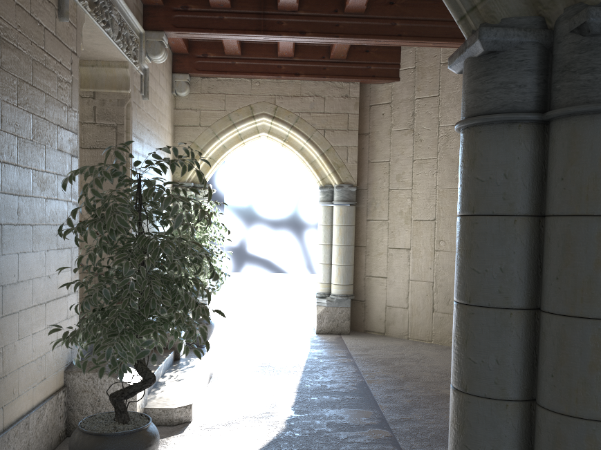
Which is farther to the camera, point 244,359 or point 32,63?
point 244,359

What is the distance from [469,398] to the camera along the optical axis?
156cm

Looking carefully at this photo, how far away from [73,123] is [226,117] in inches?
140

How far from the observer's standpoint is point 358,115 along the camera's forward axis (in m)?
7.20

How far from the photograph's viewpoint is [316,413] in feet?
13.3

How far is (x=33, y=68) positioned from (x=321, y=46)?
14.5ft

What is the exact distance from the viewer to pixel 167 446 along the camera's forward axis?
11.0 ft

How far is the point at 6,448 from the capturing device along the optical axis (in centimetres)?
270

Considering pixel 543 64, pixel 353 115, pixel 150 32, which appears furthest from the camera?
pixel 353 115

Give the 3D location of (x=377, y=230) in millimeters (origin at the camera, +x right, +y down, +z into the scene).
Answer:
(907, 67, 7240)

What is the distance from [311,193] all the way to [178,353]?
4405 mm

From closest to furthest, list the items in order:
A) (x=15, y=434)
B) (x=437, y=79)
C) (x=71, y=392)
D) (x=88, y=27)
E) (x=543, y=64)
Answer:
(x=543, y=64), (x=15, y=434), (x=71, y=392), (x=88, y=27), (x=437, y=79)

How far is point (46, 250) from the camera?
3.24 meters

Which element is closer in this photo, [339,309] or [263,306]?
[339,309]

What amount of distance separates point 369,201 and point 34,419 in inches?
196

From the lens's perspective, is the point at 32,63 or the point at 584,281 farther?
the point at 32,63

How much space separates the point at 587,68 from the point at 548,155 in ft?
0.69

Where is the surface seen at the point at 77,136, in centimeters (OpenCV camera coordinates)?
(-134, -53, 375)

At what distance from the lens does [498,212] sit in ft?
5.00

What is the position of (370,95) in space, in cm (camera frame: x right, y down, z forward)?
(83, -152, 735)

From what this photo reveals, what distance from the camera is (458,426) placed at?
159cm

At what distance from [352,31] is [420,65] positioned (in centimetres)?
158

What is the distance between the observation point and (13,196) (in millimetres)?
2841
